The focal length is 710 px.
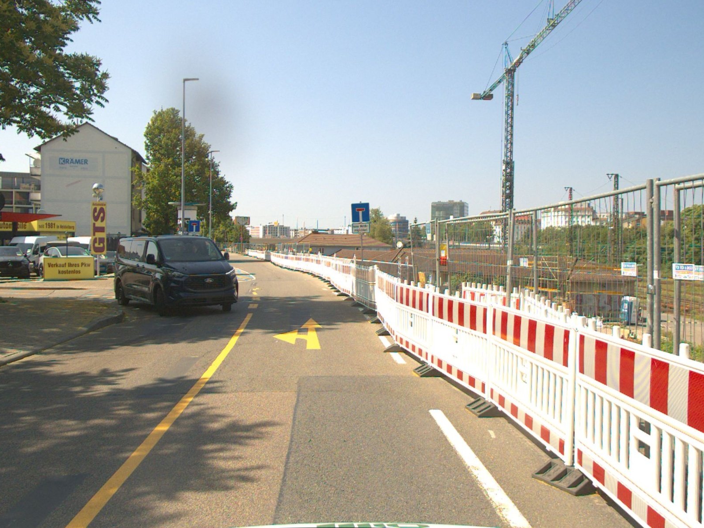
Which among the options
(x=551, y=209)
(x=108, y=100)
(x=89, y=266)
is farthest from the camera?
(x=89, y=266)

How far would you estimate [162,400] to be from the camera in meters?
7.57

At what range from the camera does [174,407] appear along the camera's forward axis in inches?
285

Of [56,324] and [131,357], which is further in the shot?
[56,324]

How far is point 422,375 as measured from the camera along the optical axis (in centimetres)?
909

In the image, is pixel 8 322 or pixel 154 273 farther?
pixel 154 273

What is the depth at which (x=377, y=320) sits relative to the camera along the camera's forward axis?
15625mm

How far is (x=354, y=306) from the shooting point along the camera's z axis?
770 inches

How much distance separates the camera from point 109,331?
48.2ft

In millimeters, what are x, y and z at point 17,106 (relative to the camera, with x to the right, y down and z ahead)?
(-10568, -4738, 22178)

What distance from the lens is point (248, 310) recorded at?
18693 mm

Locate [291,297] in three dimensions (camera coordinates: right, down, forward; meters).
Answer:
(-1.99, 1.06, 23.34)

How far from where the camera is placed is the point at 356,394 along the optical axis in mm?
7850

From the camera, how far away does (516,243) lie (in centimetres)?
809

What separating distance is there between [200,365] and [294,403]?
10.3ft

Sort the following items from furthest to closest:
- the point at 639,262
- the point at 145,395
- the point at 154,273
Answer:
1. the point at 154,273
2. the point at 145,395
3. the point at 639,262

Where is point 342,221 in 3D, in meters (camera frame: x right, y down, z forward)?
(-0.32, -1.31, 23.33)

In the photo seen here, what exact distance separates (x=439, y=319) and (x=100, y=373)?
456 centimetres

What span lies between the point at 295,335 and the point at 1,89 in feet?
37.1

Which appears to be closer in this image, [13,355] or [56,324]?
[13,355]

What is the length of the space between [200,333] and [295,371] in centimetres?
515

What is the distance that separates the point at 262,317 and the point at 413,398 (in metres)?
9.66

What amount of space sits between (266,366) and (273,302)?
11.8 m
